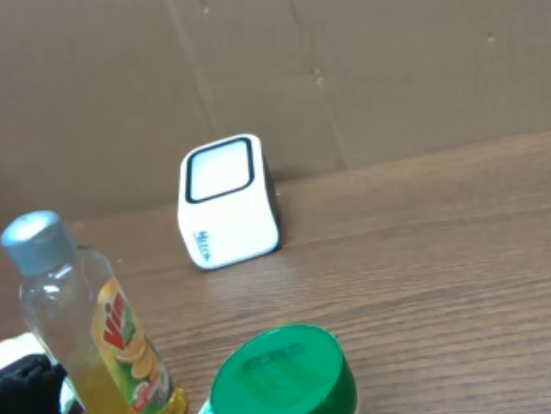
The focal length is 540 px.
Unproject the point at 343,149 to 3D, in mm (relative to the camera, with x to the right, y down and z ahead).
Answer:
(84, -70, 647)

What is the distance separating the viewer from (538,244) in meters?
0.397

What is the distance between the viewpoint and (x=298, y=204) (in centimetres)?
61.1

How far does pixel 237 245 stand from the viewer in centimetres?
52.9

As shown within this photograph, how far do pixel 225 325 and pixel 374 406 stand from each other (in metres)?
0.166

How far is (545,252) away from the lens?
386 mm

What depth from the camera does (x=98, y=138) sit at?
2.445 feet

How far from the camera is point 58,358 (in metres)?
0.330

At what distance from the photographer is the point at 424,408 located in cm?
30.7

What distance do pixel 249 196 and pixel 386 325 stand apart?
0.195m

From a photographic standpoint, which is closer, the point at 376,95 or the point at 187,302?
the point at 187,302

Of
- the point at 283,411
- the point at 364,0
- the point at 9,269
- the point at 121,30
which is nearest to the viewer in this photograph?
the point at 283,411

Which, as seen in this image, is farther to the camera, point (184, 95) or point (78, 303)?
point (184, 95)

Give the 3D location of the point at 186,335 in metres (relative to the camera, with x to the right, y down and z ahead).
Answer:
(-0.072, 0.106, 0.462)

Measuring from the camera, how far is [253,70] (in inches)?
24.73

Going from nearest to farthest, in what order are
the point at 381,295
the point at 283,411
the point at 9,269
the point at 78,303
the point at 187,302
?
the point at 283,411
the point at 78,303
the point at 381,295
the point at 187,302
the point at 9,269

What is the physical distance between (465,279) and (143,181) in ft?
1.626

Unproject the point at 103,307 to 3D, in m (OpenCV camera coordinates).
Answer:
(-0.097, 0.057, 0.326)

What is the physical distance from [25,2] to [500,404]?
0.672m

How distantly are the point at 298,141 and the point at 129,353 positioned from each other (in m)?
0.380

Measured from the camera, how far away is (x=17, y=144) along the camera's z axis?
793 millimetres

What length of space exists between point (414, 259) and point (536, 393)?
0.544 ft

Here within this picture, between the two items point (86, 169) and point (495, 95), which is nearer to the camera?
point (495, 95)
